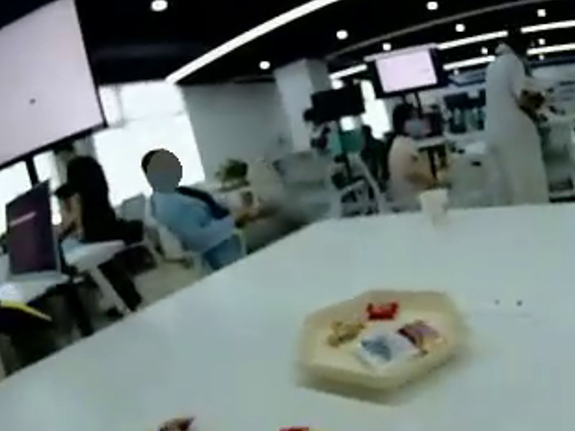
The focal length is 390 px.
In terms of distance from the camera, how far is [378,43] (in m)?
5.836

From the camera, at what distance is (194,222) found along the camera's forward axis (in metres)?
2.065

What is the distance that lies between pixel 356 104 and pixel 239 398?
3830mm

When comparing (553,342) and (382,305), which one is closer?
(553,342)

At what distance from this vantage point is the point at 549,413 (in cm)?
25.5

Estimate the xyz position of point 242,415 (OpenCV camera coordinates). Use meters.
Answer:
(-0.043, 0.208, 0.371)

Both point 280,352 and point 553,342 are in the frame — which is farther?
point 280,352

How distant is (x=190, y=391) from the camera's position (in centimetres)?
43.9

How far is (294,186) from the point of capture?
2.903 m

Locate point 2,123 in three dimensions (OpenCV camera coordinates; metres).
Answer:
(-0.666, -0.241, 0.744)

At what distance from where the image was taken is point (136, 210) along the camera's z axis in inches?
114.64

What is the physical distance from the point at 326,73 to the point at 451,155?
3.947m

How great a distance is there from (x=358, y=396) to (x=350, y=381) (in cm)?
2.0

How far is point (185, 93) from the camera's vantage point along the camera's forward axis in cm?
574.9

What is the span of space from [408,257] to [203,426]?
1.737 ft

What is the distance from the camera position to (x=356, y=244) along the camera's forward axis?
95.8cm

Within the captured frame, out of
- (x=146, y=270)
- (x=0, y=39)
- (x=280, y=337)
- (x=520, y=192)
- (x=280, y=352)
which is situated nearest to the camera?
(x=280, y=352)

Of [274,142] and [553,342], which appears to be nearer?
[553,342]

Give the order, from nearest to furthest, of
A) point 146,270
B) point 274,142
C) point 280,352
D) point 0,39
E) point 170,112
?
point 280,352
point 0,39
point 146,270
point 170,112
point 274,142

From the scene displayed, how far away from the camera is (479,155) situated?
8.119 feet

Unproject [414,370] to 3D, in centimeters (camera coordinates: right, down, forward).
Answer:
(12.9, 15.0, 35.6)

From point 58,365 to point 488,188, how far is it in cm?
261.4

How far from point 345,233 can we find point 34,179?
867 mm
